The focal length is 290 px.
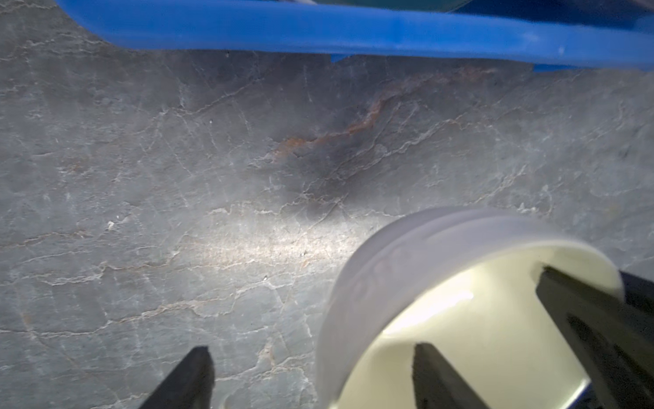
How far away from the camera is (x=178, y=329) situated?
224 millimetres

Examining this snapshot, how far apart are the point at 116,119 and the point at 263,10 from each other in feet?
0.45

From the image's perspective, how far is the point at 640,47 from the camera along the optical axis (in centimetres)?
13.2

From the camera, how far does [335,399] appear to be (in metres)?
0.10

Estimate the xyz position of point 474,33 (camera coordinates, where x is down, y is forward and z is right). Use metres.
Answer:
(-0.059, 0.111, 0.054)

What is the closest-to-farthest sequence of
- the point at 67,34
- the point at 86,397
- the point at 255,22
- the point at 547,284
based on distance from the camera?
the point at 255,22
the point at 547,284
the point at 67,34
the point at 86,397

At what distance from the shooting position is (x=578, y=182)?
28.1 cm

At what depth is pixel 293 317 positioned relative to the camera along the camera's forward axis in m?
0.25

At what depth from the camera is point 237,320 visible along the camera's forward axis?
23.4 cm

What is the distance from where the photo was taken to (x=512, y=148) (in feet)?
0.83

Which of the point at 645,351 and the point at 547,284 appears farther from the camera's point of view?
the point at 547,284

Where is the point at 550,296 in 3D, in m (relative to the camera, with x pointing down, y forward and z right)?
(0.035, 0.129, 0.090)

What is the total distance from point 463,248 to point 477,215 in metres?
0.02

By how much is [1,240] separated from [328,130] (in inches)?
8.75

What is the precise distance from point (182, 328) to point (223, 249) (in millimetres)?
70

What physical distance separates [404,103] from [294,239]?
0.404 feet

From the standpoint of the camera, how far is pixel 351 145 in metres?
0.21

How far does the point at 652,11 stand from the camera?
6.33 inches

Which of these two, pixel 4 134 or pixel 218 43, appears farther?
pixel 4 134

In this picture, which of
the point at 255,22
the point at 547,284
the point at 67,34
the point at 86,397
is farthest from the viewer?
the point at 86,397

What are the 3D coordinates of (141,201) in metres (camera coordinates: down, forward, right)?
(-0.002, 0.189, -0.124)

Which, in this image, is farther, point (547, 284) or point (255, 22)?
point (547, 284)

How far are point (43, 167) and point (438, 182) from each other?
0.894ft
